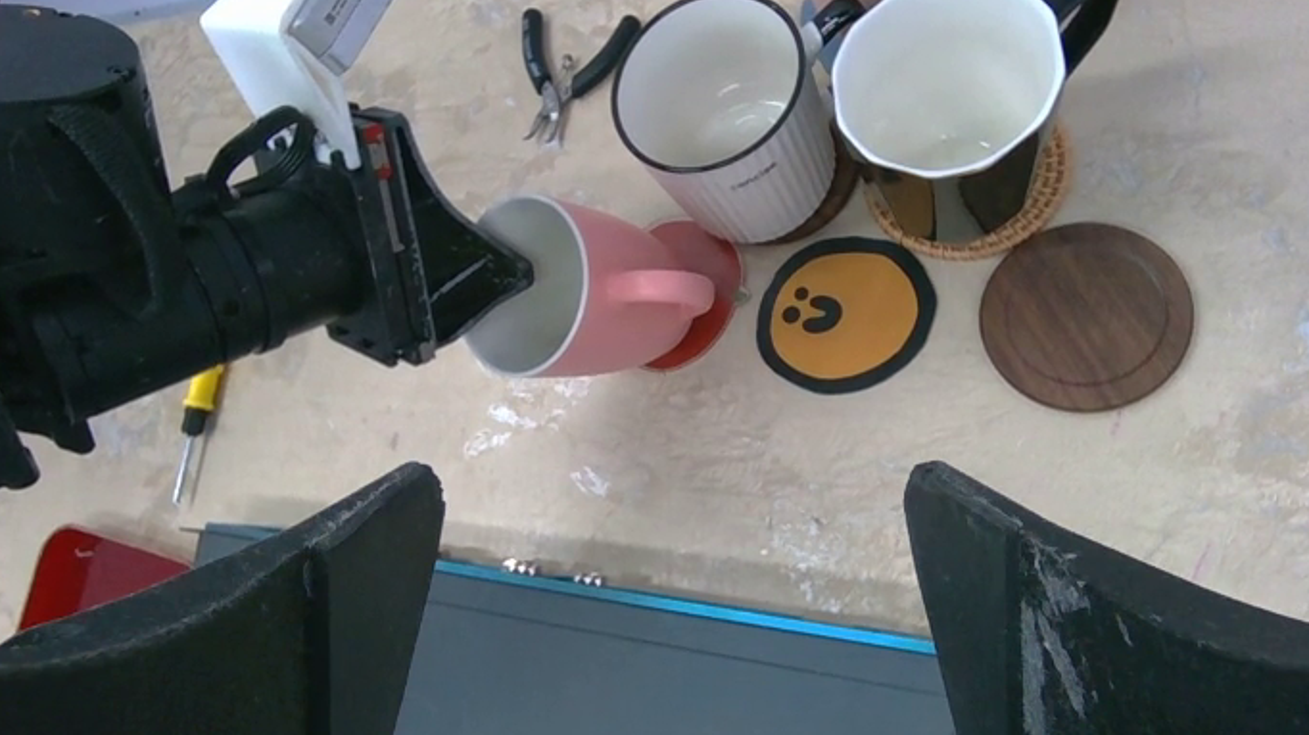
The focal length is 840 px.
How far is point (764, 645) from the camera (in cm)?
36.7
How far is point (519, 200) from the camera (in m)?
0.373
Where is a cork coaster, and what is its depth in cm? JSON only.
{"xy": [985, 244], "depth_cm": 40.2}
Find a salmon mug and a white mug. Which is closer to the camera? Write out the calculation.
Salmon mug: at (613, 302), depth ≈ 35.6 cm
White mug: at (718, 110), depth ≈ 40.5 cm
Comparison: 35.6 < 40.5
Closer to the camera: salmon mug
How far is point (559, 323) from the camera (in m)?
0.404
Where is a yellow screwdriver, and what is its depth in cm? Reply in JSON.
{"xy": [200, 425], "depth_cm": 56.2}
